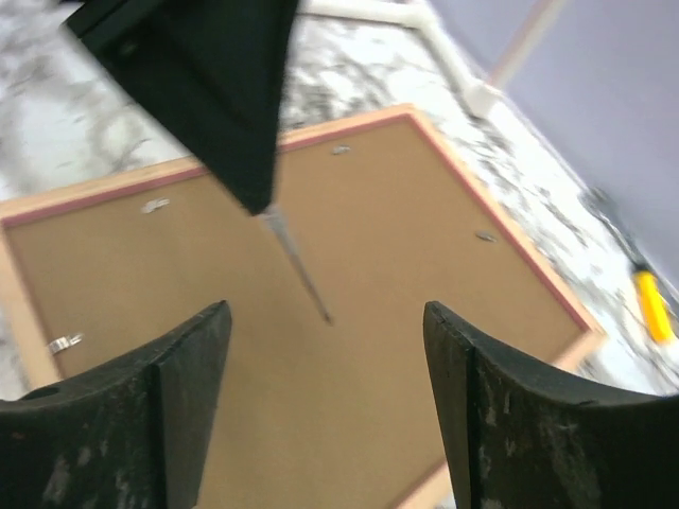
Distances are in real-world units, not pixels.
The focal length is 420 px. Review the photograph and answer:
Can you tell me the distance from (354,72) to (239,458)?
460 millimetres

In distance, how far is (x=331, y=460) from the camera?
0.28 m

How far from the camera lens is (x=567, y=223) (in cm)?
51.1

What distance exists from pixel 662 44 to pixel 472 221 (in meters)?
0.30

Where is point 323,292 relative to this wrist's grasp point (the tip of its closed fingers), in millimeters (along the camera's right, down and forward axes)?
(-11, 9, 198)

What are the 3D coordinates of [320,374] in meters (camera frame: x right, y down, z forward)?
(-0.016, 0.088, 0.311)

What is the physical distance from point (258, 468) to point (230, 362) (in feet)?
0.24

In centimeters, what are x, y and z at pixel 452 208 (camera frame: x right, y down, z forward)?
(11.7, -5.2, 44.3)

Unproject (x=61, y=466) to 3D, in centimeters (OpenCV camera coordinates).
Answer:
(-4.2, 3.1, 6.2)

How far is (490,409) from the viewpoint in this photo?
0.08 m

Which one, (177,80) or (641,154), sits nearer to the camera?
(177,80)

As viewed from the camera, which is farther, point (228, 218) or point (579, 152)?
point (579, 152)

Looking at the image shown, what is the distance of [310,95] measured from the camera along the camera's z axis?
48.1cm

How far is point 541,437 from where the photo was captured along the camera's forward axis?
61mm

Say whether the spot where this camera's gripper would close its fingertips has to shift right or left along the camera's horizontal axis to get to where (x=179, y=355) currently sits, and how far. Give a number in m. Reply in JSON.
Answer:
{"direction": "left", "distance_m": 0.035}

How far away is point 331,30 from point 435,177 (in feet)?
0.90

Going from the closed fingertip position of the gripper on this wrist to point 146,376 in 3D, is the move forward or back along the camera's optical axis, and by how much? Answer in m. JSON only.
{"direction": "back", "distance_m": 0.062}

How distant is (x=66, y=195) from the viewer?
310 millimetres

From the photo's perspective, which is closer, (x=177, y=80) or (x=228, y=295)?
(x=177, y=80)

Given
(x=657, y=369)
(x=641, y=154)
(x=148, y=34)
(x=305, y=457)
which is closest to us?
(x=148, y=34)

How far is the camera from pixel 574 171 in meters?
0.58

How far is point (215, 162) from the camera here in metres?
0.15

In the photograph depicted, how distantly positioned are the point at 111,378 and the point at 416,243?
0.34 m

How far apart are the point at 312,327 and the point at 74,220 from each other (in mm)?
198

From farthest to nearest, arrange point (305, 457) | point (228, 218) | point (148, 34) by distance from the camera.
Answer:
1. point (228, 218)
2. point (305, 457)
3. point (148, 34)

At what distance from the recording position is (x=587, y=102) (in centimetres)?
54.4

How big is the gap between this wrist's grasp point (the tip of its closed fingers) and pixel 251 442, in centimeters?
17.1
